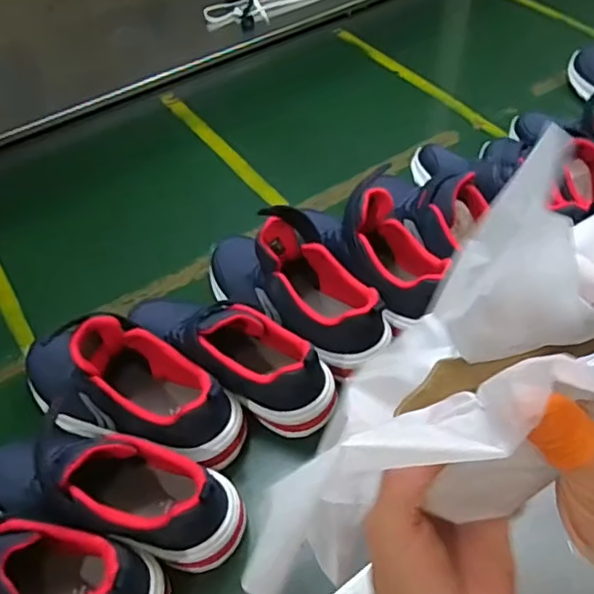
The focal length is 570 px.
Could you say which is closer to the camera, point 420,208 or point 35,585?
point 35,585

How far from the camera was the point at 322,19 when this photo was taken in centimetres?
103.6

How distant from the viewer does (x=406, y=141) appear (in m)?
1.163

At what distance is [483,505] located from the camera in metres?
0.253

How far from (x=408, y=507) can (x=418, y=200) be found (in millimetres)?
430

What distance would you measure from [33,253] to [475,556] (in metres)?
0.678

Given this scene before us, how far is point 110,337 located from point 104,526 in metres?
0.167

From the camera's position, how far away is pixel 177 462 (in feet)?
1.488

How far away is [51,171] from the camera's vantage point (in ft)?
2.822

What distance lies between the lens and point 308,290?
62.9cm

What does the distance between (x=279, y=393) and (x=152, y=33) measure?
3.663 feet

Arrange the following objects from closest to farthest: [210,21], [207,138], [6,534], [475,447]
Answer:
[475,447] < [6,534] < [207,138] < [210,21]

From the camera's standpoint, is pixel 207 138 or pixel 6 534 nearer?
pixel 6 534

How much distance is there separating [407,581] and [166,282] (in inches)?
20.14

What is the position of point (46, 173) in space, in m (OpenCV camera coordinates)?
(-0.363, -0.178, 0.856)

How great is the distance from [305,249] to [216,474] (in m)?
0.235

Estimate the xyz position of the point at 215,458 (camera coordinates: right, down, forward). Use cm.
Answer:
(-7.3, 14.6, 52.1)

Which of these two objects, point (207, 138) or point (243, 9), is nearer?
point (207, 138)

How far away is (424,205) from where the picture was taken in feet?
1.990

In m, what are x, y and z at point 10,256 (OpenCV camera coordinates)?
(-0.360, -0.050, 0.744)

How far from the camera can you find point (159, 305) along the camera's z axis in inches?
23.76

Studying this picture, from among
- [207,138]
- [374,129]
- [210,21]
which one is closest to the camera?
[207,138]

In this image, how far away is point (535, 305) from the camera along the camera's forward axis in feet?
0.760
